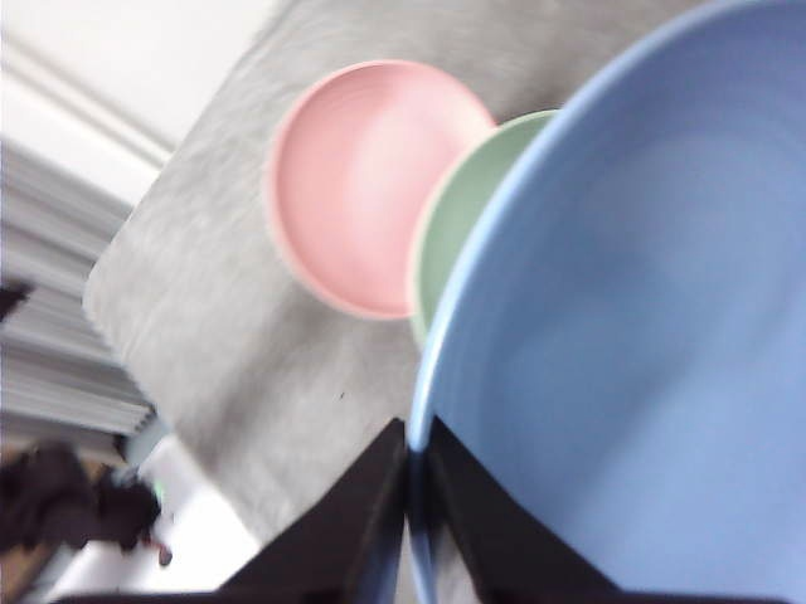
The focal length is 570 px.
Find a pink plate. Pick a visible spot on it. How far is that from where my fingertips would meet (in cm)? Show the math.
Where the fingertips would meet: pixel (417, 436), depth ~ 12.3 cm
Pink plate: pixel (368, 141), depth ~ 46.1 cm
Ahead = object depth - fingertip depth = 46.1 - 12.3 = 33.8 cm
Right of the fingertips ~ -3.7 cm
Down from the fingertips ~ -15.9 cm
Straight-line distance = sqrt(ahead**2 + right**2 + down**2) = sqrt(33.8**2 + (-3.7)**2 + (-15.9)**2) = 37.5 cm
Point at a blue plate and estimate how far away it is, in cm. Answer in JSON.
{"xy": [613, 359], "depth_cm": 14.7}
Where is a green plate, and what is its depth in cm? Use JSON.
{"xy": [462, 194], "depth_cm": 32.7}
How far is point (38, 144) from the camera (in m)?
1.339
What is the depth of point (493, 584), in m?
0.066
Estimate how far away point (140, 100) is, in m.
1.385
